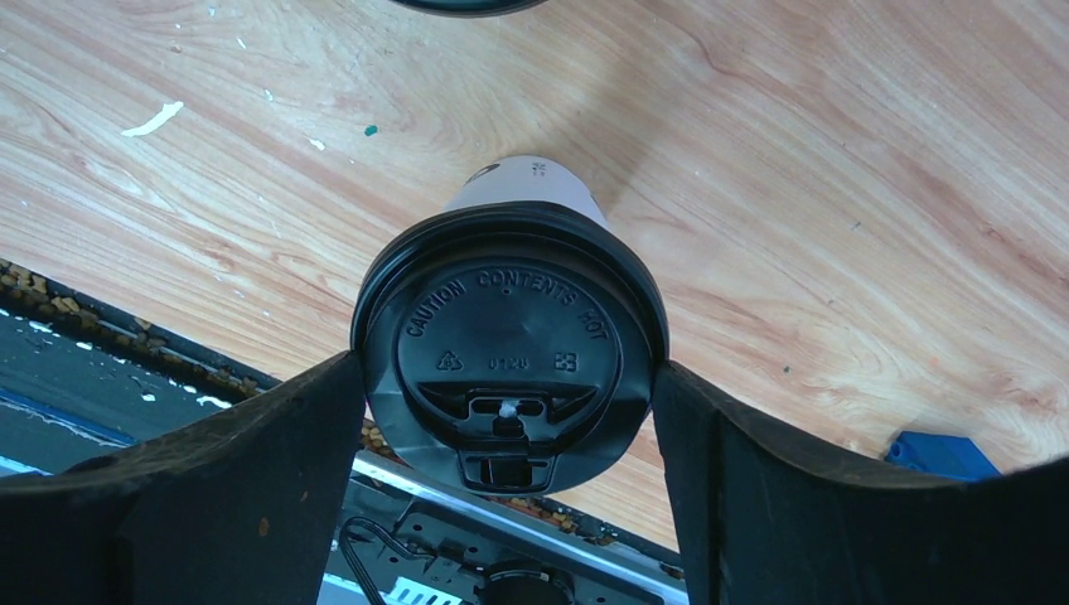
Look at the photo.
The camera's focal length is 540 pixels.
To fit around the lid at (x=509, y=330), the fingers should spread 7.9 cm.
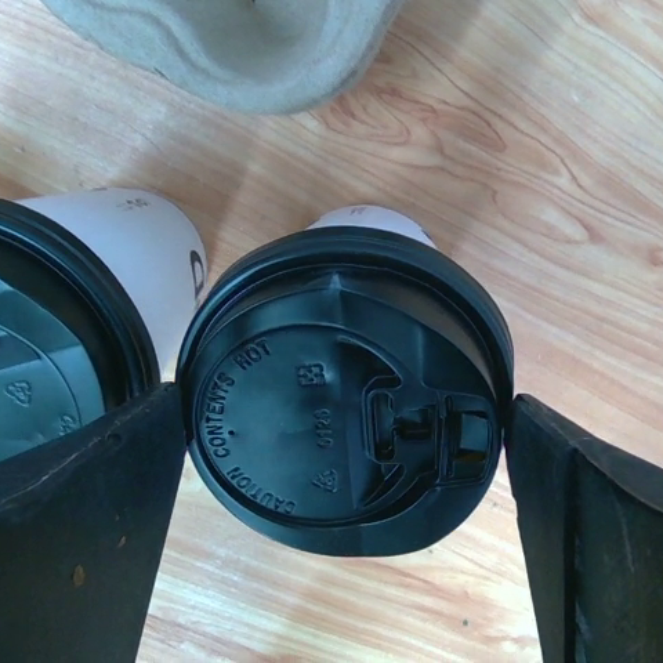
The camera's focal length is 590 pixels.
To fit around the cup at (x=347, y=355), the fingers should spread 8.2 cm.
